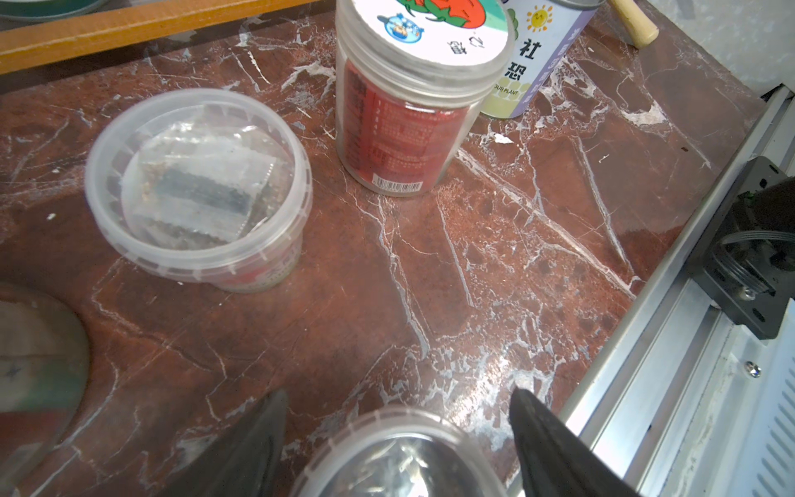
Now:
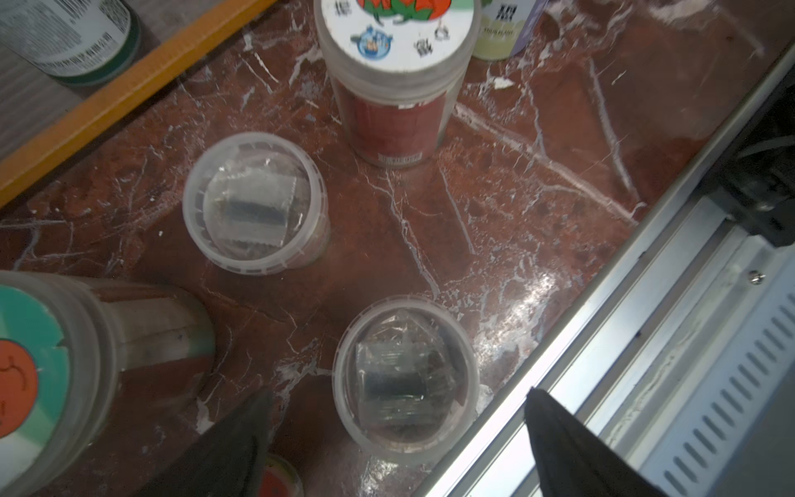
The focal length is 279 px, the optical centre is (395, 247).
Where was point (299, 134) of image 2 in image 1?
hidden
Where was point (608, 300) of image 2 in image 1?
[614, 381]
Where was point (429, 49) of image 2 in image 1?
[463, 50]
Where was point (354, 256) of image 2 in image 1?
[326, 289]
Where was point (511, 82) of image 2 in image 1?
[510, 140]
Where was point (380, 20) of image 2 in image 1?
[412, 12]
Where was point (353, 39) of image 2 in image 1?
[380, 18]
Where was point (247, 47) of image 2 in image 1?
[241, 44]
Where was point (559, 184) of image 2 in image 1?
[559, 243]
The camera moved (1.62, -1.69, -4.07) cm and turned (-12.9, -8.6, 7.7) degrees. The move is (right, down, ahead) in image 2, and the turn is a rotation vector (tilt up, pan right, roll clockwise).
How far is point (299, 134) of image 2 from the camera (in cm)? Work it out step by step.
In image 1: hidden, so can't triangulate
Estimated depth: about 21.7 cm
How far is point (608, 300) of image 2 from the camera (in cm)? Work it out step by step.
In image 1: (614, 381)
Lens distortion: small, but non-square pixels can throw off triangulation
Estimated depth: about 20.3 cm
